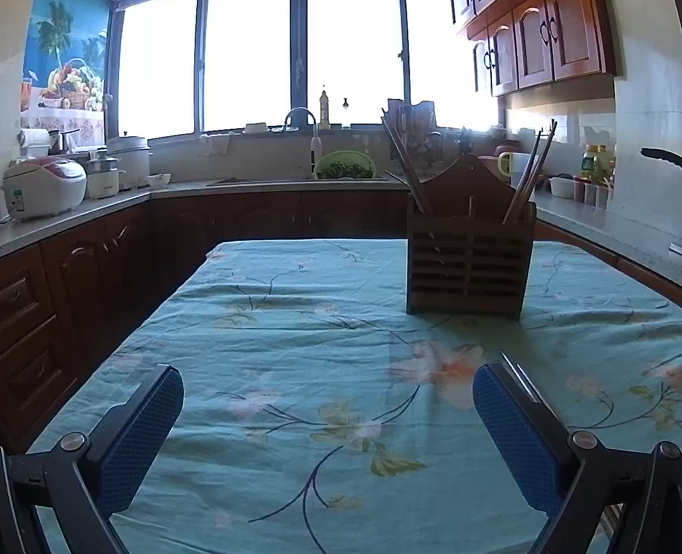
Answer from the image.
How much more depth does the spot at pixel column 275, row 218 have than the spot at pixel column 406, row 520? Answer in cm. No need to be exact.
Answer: 135
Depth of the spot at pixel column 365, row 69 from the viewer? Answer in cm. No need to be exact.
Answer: 200
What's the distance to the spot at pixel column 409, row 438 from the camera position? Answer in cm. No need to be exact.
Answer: 25
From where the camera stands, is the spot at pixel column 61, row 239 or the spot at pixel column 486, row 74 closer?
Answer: spot at pixel column 61, row 239
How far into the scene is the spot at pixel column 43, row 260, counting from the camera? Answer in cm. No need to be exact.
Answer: 81
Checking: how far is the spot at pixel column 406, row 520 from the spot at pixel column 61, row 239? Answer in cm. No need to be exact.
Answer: 122
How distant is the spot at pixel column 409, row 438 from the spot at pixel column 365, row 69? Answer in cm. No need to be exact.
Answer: 227
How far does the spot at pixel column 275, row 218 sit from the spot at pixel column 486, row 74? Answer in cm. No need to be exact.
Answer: 154
